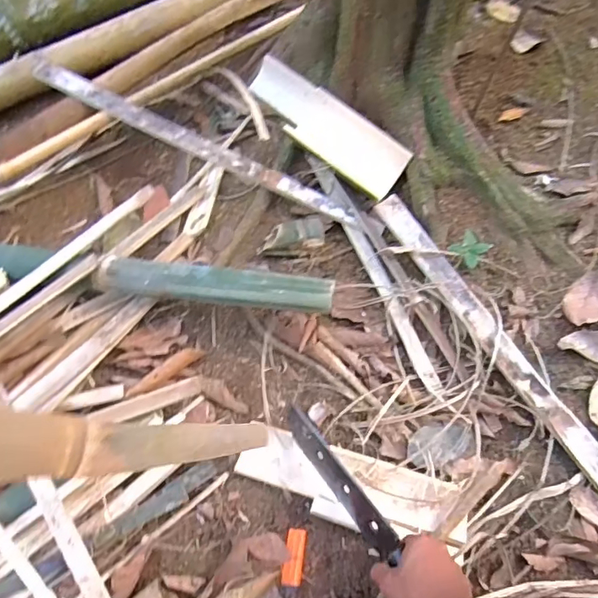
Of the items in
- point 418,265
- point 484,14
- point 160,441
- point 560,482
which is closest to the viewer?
point 160,441

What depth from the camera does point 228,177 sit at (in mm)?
892

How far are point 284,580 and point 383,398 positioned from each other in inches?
10.66

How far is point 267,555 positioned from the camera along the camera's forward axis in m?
0.635

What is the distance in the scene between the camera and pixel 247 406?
730mm

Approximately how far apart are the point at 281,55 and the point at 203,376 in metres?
0.579

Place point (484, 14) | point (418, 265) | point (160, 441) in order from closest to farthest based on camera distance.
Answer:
point (160, 441)
point (418, 265)
point (484, 14)

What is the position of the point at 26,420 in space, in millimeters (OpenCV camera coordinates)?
(-128, 57, 235)

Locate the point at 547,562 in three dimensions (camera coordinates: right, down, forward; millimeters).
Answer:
(322, 340, 642)

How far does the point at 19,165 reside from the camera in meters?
0.785

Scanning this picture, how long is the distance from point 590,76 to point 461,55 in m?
0.280

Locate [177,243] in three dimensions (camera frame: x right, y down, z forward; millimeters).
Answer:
(-196, -90, 804)

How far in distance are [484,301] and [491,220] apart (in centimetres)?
16.0

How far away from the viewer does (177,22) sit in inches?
39.75

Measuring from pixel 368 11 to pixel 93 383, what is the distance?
2.251 feet

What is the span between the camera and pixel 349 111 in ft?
2.806

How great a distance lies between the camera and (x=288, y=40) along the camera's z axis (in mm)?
879

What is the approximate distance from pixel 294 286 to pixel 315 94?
38.8 cm

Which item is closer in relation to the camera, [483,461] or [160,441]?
[160,441]

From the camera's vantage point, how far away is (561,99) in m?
1.021

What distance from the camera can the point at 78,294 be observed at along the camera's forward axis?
0.751m

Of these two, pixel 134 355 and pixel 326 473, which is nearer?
pixel 326 473

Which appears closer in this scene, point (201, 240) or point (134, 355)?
point (134, 355)
